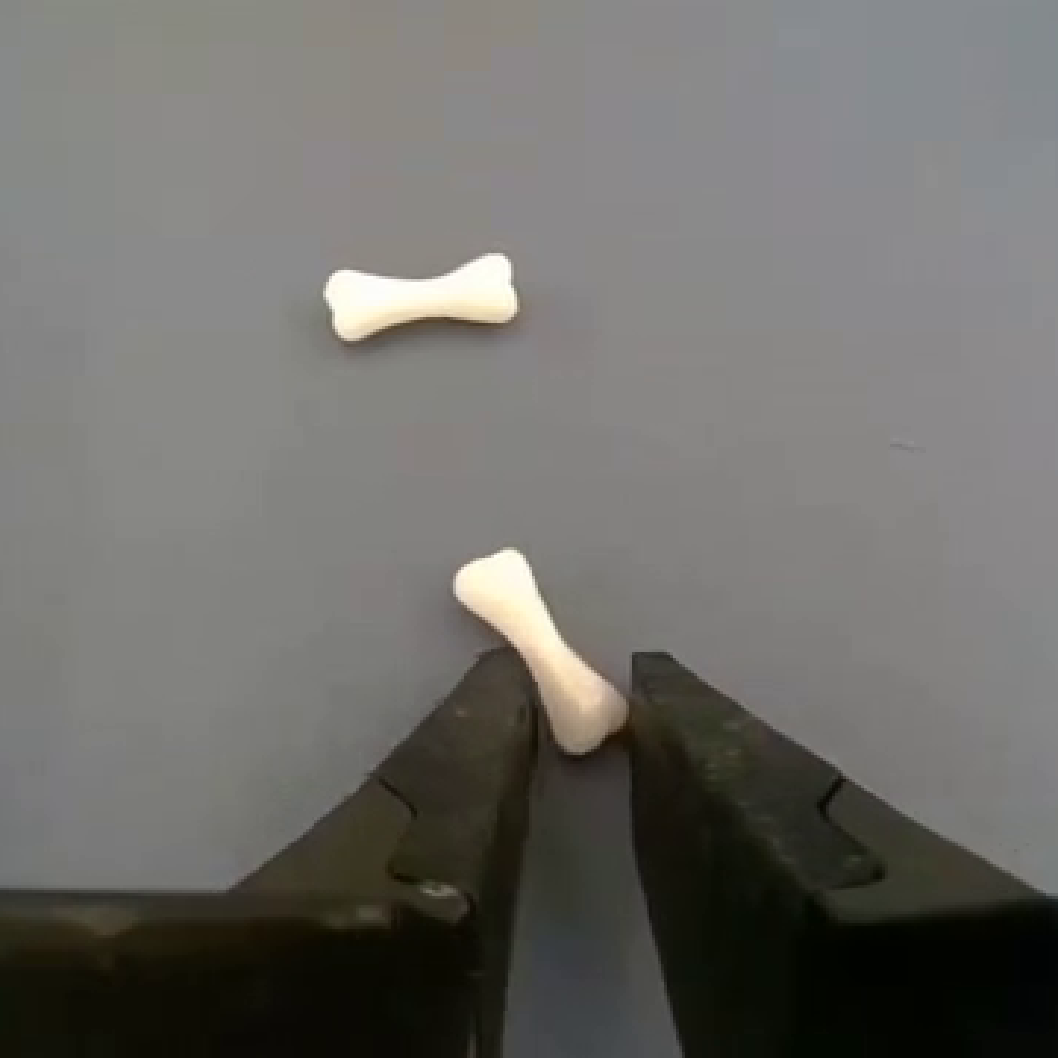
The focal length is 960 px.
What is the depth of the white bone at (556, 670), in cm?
10.0
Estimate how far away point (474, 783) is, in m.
0.073
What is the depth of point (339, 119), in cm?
12.3
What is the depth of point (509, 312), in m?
0.114
